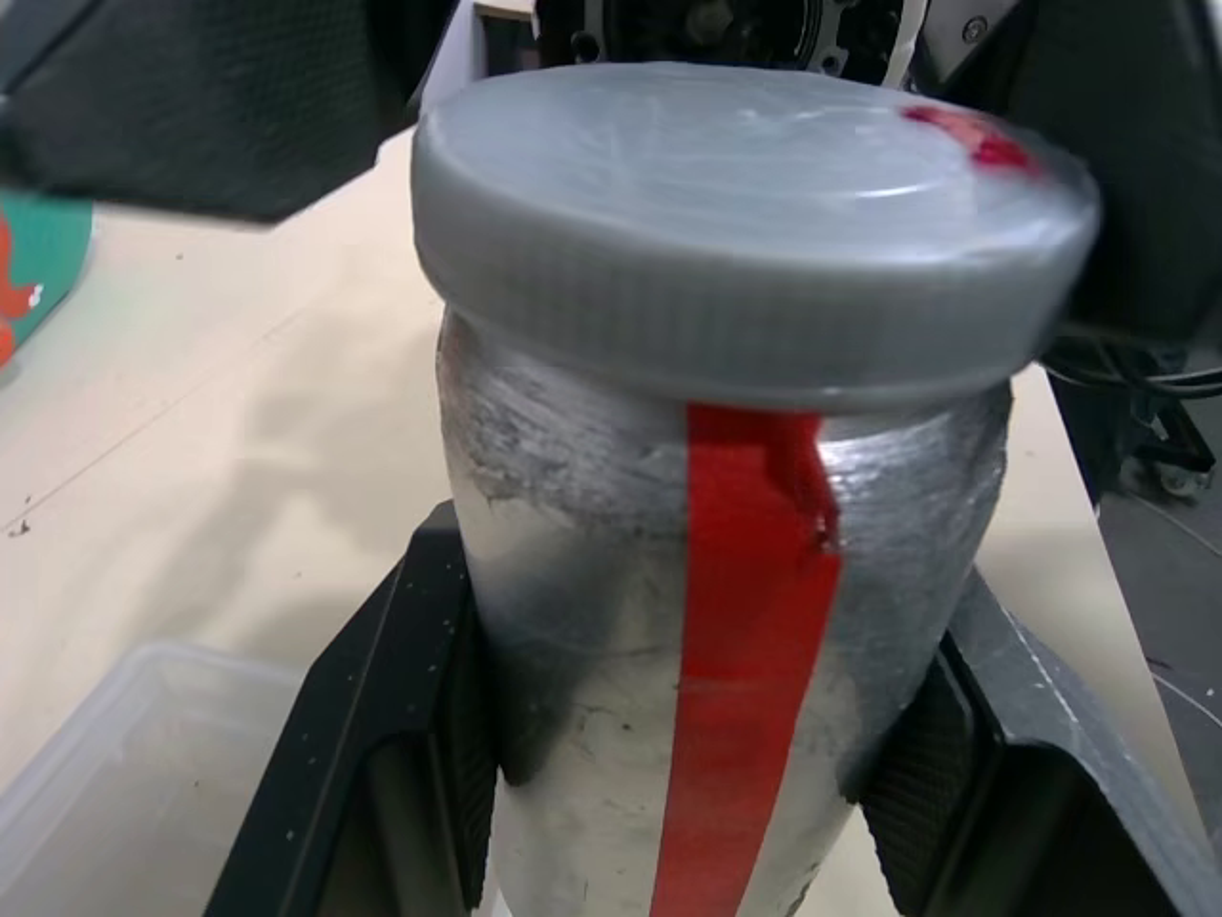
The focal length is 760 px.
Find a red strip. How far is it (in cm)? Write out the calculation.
Pixel: (732, 663)
Opposite edges: (683, 661), (812, 670)
Size in the image = sqrt((812 - 683)^2 + (670 - 661)^2) = 129 px
Real size ≈ 1.0 cm
Distance = focal length * real size / size in the image = 760 * 1.0 / 129 = 5.9 cm
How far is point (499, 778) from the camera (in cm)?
8.0
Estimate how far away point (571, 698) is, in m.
0.062
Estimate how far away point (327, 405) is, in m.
0.335
